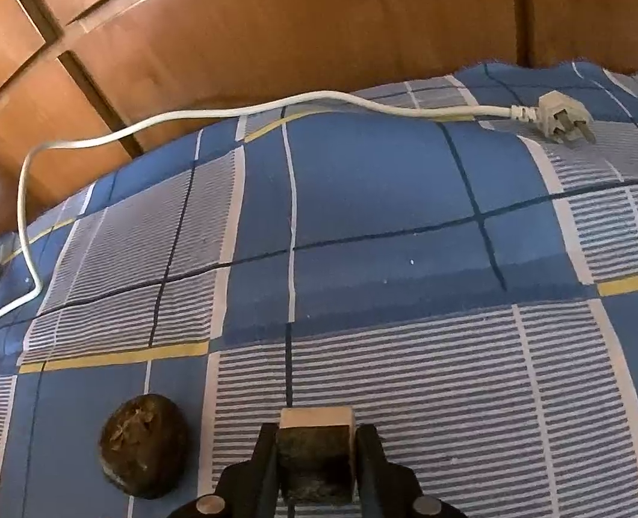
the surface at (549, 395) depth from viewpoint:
110 mm
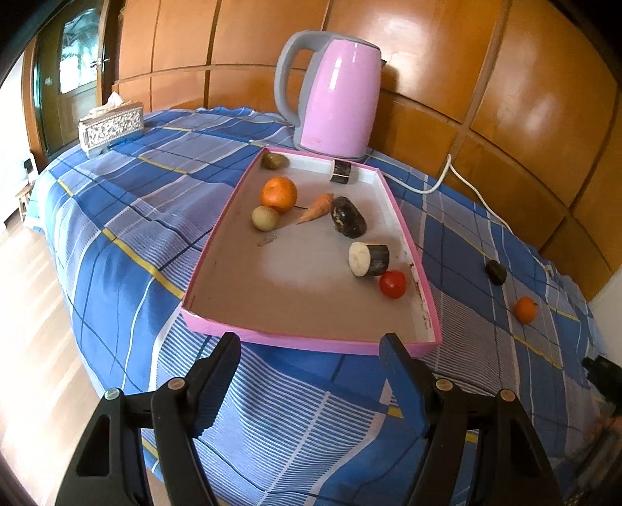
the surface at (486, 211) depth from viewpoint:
432 mm
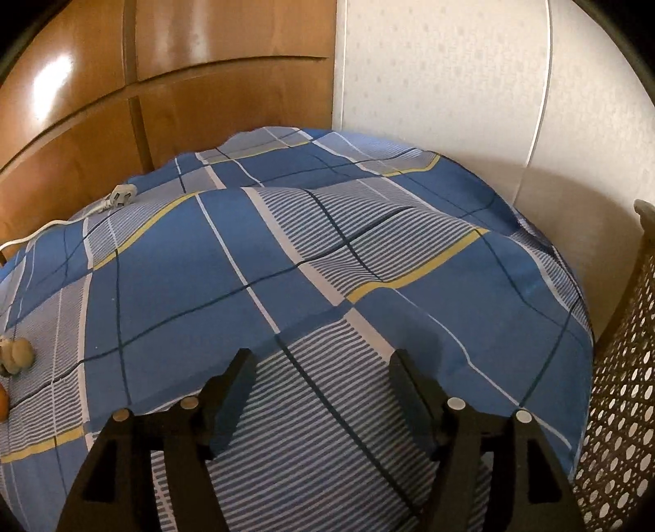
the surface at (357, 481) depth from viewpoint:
78 mm
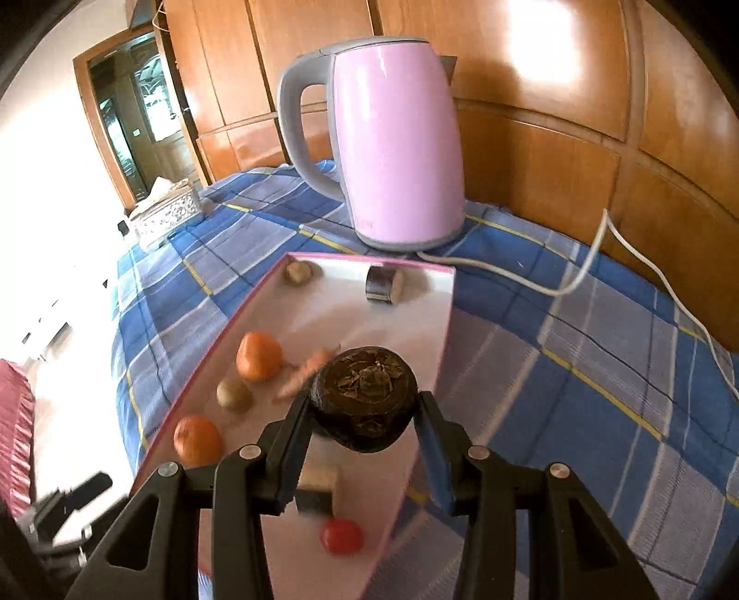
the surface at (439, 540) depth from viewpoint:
134 mm
